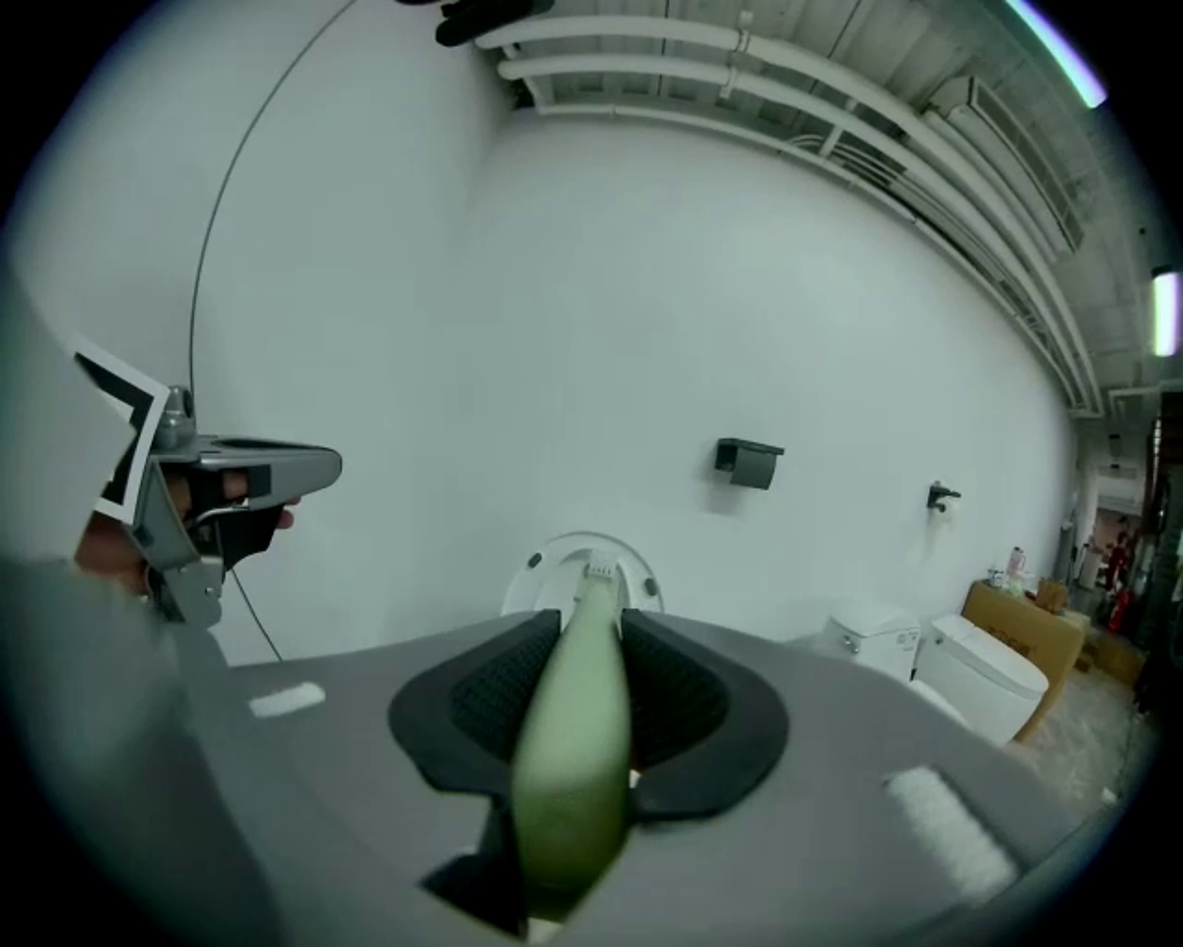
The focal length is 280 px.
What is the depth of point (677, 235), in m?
0.788
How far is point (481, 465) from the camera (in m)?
0.888
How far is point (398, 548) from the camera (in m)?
0.867
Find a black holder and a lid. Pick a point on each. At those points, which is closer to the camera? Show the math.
Black holder: pixel (749, 459), depth ≈ 72.4 cm
Lid: pixel (533, 570), depth ≈ 58.7 cm
Compare the depths: 58.7 < 72.4
Closer to the camera: lid
